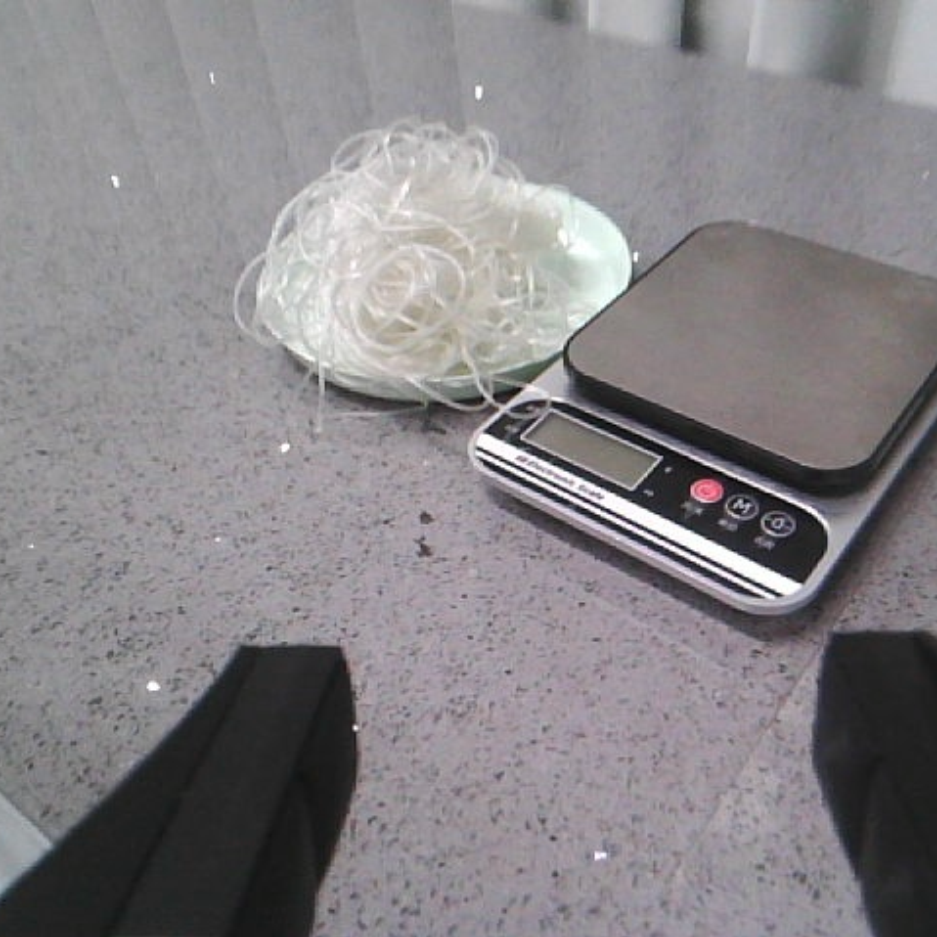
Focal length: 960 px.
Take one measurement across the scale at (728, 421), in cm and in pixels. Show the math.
Real size ≈ 14.7 cm
Edge pixels: (608, 305), (884, 494)
Apparent size = sqrt((884 - 608)^2 + (494 - 305)^2) = 335 px
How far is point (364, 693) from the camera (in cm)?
32.9
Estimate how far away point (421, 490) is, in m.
0.404
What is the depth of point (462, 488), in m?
0.404
